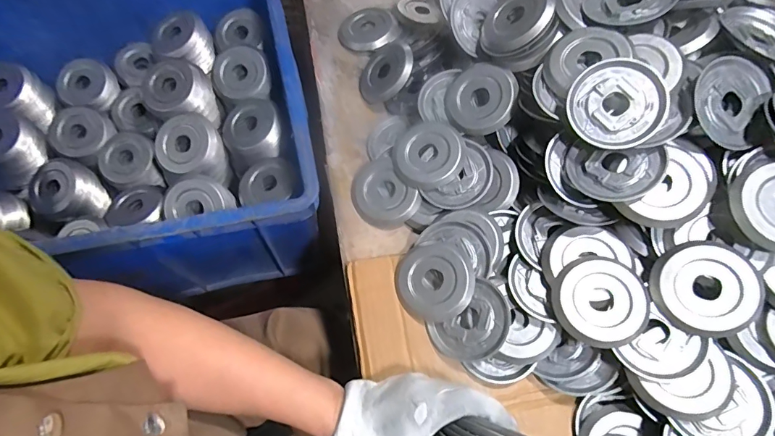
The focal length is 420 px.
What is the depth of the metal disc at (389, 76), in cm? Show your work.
Edges: (362, 97), (411, 49)
Actual size ~ 9.0 cm
Size in pixels = sqrt((411 - 362)**2 + (97 - 49)**2) = 69 px
Depth = focal length * actual size / size in pixels = 420 * 9.0 / 69 = 54.8 cm
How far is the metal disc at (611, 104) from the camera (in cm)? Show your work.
Edges: (565, 104), (669, 104)
Actual size ~ 10.1 cm
Size in pixels = 669 - 565 = 104 px
Depth = focal length * actual size / size in pixels = 420 * 10.1 / 104 = 40.8 cm
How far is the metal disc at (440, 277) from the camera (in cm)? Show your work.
Edges: (395, 282), (475, 282)
Actual size ~ 8.5 cm
Size in pixels = 475 - 395 = 80 px
Depth = focal length * actual size / size in pixels = 420 * 8.5 / 80 = 44.6 cm
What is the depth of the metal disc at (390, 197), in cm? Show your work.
Edges: (358, 169), (405, 223)
Actual size ~ 8.4 cm
Size in pixels = sqrt((405 - 358)**2 + (223 - 169)**2) = 72 px
Depth = focal length * actual size / size in pixels = 420 * 8.4 / 72 = 49.0 cm
